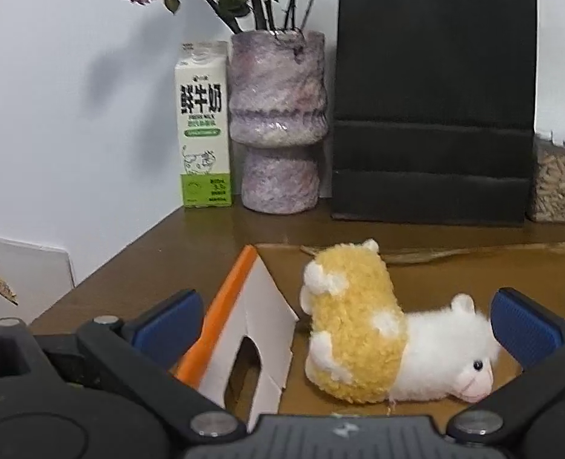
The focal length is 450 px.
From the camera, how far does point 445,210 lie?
0.55 m

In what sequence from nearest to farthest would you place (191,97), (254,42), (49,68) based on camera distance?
(254,42) → (191,97) → (49,68)

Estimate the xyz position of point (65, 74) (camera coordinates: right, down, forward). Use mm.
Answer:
(-423, -279, 755)

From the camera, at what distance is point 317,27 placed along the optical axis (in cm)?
61.1

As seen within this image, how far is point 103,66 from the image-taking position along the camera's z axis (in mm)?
729

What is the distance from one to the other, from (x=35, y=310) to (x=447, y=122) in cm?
99.3

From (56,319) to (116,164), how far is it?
0.48 m

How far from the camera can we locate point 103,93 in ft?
2.45

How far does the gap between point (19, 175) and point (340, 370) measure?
89.3 cm

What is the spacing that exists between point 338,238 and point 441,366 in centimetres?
29.9

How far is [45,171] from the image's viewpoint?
841 millimetres

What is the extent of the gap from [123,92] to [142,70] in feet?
0.18

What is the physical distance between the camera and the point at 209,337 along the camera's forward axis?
0.22 meters

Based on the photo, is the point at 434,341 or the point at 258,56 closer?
the point at 434,341

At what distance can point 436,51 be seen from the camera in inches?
19.40

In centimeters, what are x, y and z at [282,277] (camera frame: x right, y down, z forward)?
(-0.1, 3.6, 33.7)

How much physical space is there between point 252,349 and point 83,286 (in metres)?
0.24

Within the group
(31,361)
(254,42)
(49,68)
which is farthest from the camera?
(49,68)

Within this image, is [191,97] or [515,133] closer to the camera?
[515,133]

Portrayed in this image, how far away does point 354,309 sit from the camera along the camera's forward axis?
25.9 cm

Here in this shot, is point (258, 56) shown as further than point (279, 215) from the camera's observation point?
No

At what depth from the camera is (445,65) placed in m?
0.49

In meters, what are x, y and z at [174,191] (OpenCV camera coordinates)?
(-0.189, -0.063, 0.773)
